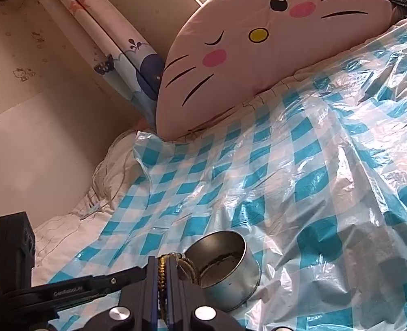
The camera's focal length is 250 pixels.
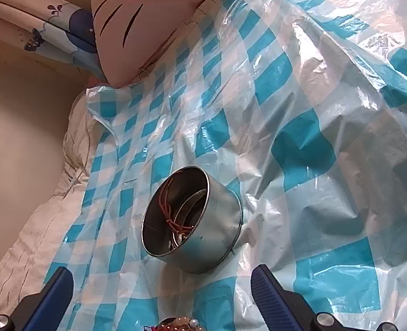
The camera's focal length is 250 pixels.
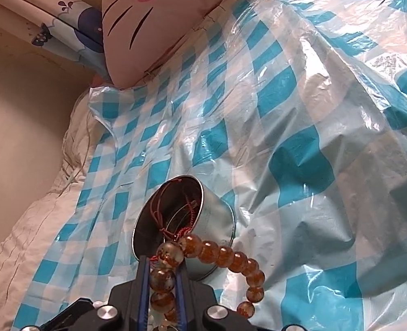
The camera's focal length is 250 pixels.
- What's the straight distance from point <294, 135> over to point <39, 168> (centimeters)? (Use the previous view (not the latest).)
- roughly 100.5 cm
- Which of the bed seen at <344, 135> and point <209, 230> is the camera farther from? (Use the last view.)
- point <209, 230>
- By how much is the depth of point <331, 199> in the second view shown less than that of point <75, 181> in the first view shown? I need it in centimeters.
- 84.3 cm
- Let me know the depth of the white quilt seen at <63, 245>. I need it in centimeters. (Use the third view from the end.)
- roughly 55.4 cm
